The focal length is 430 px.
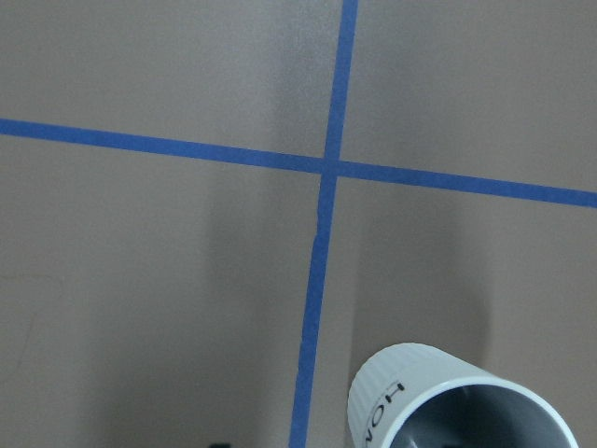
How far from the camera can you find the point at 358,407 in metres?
0.219

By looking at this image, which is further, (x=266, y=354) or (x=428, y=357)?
(x=266, y=354)

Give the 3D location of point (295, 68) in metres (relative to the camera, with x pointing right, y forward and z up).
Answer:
(-0.003, 0.276, 0.098)

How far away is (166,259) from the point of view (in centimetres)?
26.3

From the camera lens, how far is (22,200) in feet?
0.868

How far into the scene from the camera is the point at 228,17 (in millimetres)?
278

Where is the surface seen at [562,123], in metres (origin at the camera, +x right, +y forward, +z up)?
(0.169, 0.276, 0.063)

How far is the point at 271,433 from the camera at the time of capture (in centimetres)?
25.4

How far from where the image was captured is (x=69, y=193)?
0.266 m

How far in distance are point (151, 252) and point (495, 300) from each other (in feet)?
0.698

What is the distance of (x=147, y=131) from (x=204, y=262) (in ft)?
0.295

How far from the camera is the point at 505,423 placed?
21.7 centimetres

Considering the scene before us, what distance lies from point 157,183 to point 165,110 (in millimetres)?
47

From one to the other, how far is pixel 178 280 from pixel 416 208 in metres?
0.153

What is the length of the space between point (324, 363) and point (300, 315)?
32 millimetres

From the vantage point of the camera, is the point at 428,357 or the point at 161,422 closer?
the point at 428,357

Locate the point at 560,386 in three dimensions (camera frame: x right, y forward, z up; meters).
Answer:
(0.158, 0.260, -0.099)

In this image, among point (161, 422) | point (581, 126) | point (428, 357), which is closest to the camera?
point (428, 357)

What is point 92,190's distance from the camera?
26.6 centimetres

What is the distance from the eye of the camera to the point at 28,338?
10.12 inches

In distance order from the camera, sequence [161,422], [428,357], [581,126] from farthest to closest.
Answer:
[581,126] → [161,422] → [428,357]

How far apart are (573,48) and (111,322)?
34.1cm
